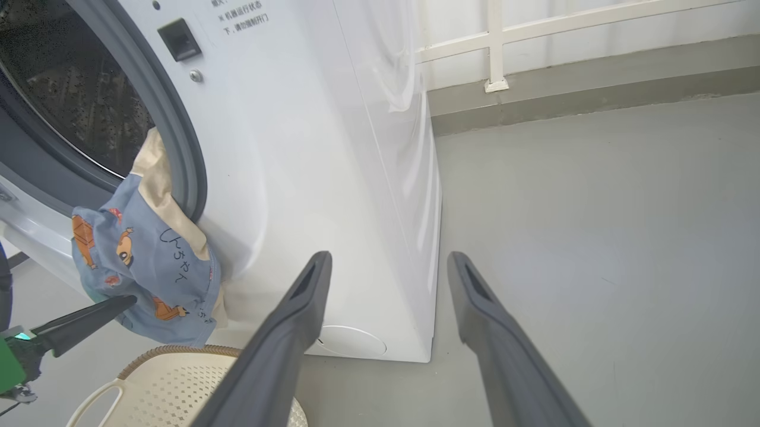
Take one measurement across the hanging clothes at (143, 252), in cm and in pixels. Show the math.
Real span ~ 12.9 cm
Endpoints: (81, 281), (198, 227)
Apparent span = sqrt((198 - 81)**2 + (281 - 227)**2) = 129 px
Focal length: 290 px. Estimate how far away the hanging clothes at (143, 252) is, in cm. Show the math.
Distance from the camera = focal length * real span / apparent span = 290 * 12.9 / 129 = 29.0 cm
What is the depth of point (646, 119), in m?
0.719
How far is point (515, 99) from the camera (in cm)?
83.6
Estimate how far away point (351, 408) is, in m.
0.412
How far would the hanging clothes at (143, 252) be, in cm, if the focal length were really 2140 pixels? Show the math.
Distance from the camera = focal length * real span / apparent span = 2140 * 12.9 / 129 = 214.0 cm
